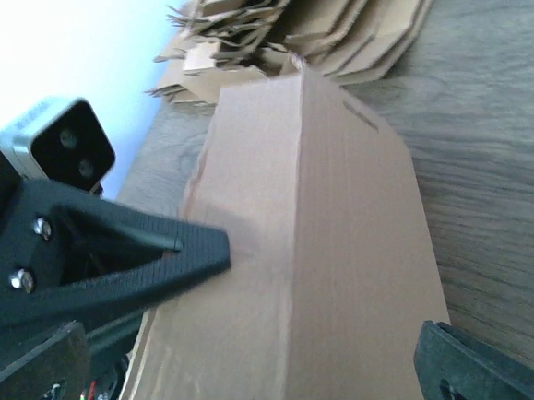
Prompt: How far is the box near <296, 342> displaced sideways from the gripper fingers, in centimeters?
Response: right: 1.3

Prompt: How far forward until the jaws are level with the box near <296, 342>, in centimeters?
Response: 0.6

